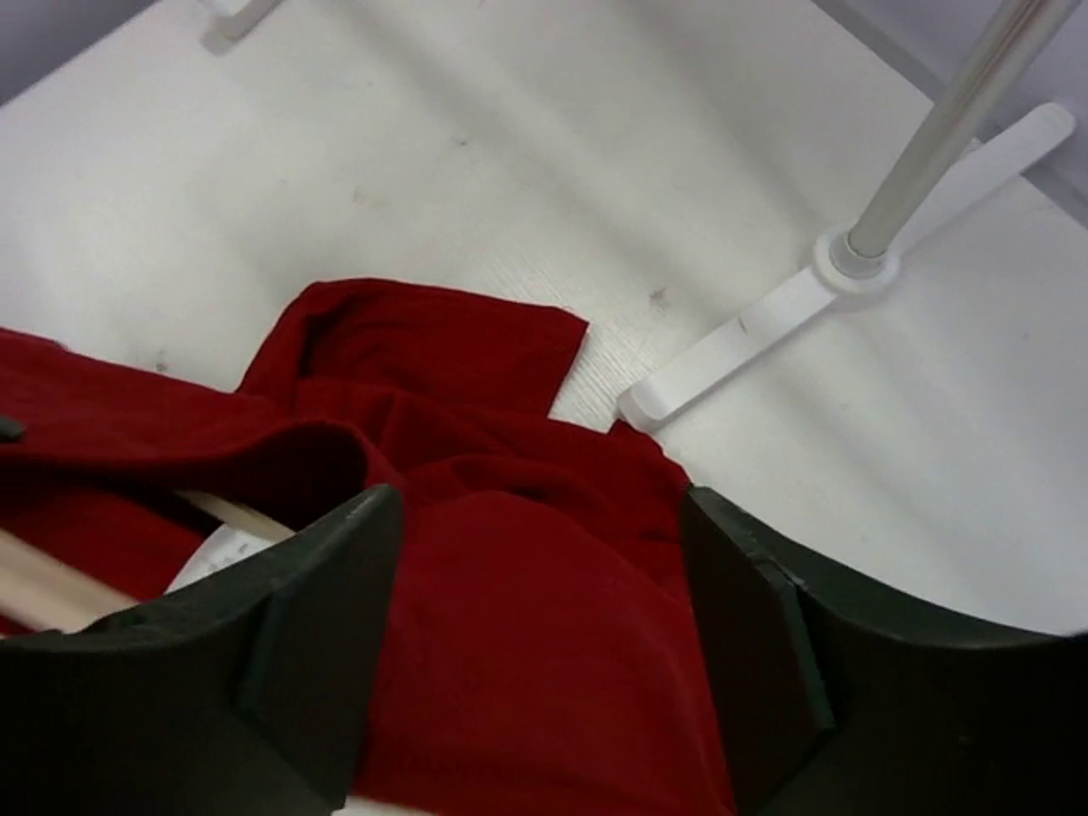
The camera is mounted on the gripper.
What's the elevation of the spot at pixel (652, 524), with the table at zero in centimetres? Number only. 2.9
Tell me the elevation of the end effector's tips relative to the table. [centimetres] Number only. 29.0
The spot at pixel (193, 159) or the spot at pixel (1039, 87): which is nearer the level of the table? spot at pixel (193, 159)
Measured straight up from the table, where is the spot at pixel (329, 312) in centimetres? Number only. 2.7
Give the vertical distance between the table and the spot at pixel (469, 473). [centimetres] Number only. 4.3
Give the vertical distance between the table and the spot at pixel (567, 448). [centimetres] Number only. 3.2
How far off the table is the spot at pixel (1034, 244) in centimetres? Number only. 0.0
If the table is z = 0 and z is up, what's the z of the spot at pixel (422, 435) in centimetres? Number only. 4.0
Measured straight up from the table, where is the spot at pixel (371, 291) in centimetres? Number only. 1.5
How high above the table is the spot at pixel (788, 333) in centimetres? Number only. 1.6
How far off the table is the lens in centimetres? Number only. 43.9
